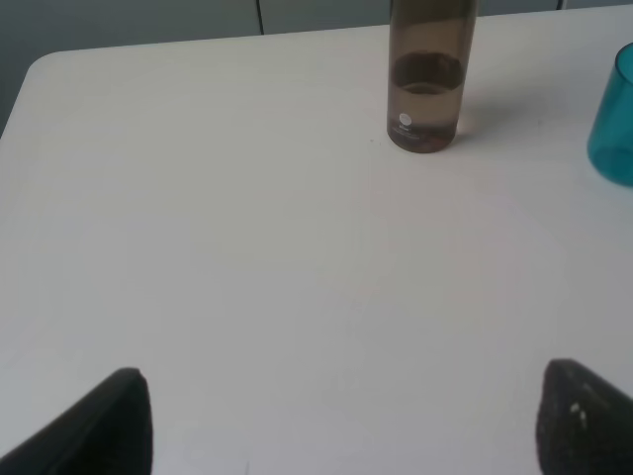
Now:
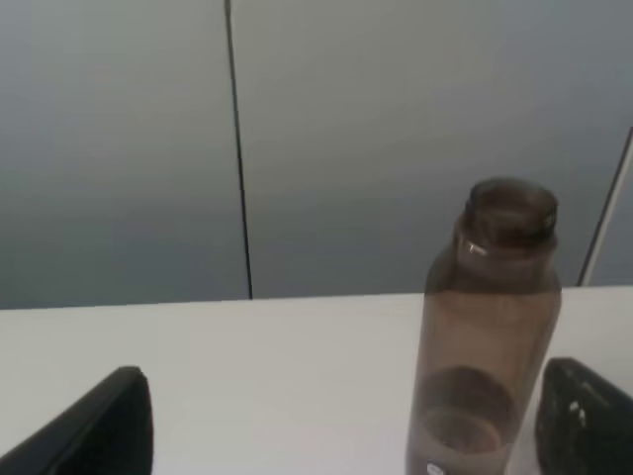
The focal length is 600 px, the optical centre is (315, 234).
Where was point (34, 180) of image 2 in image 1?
out of view
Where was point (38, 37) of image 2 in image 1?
out of view
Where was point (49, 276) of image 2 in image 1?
[95, 34]
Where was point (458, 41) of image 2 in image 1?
out of view
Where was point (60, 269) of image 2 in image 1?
[104, 27]
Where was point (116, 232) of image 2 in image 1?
out of view
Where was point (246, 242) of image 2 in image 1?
out of view
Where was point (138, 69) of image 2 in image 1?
out of view
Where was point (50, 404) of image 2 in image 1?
[125, 97]
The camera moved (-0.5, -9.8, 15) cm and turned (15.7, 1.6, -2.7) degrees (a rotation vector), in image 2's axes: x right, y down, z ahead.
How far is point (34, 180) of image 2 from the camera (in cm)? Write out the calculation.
In image 1: out of view, so can't triangulate
Depth by eye ≈ 61.2 cm
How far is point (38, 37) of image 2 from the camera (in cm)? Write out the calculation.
In image 1: out of view, so can't triangulate
Depth by eye ≈ 53.0 cm
